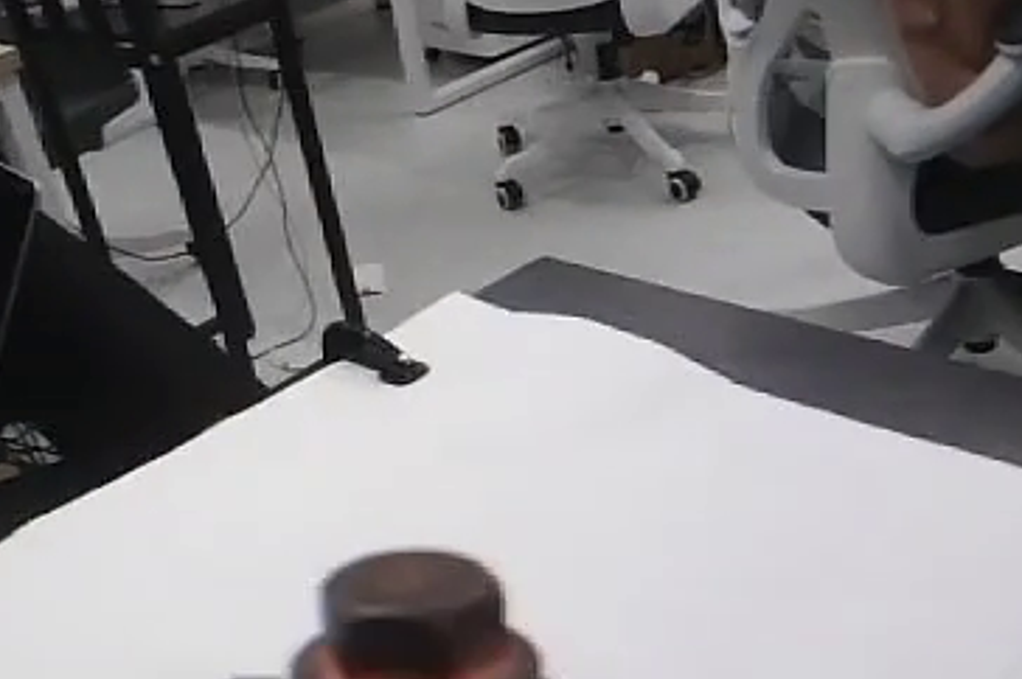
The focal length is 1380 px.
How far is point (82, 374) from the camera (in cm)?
113.9
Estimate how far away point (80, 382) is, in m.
1.14
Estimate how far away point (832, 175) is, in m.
1.63
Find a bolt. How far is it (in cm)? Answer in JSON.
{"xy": [419, 638], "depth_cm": 10.9}
